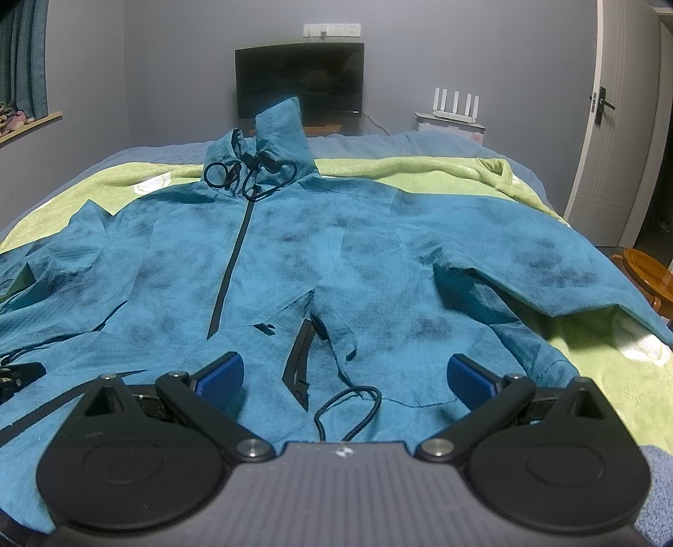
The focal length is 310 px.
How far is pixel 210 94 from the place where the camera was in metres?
1.790

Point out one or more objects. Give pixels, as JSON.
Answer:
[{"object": "loose black drawcord", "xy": [349, 408]}, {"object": "wooden stool", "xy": [648, 274]}]

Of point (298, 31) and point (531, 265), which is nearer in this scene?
point (531, 265)

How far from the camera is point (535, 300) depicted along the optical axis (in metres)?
0.308

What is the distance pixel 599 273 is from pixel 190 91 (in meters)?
2.505

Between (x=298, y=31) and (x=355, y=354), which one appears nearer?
(x=355, y=354)

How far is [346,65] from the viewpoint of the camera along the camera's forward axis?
4.900ft

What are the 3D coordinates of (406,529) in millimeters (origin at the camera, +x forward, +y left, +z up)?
(36, -10, -38)

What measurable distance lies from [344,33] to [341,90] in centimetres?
44.3

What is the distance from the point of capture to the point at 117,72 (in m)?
1.561

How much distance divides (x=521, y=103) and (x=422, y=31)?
760 millimetres

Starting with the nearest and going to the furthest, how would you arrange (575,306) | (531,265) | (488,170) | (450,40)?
(575,306), (531,265), (488,170), (450,40)

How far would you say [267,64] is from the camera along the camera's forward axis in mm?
1516

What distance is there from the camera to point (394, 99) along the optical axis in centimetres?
168.8

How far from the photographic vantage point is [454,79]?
1528 mm

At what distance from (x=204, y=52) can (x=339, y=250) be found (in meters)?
2.186

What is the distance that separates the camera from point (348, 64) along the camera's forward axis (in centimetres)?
148.6

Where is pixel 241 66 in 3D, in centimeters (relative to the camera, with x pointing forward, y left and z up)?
(152.5, 62.8, 135.3)
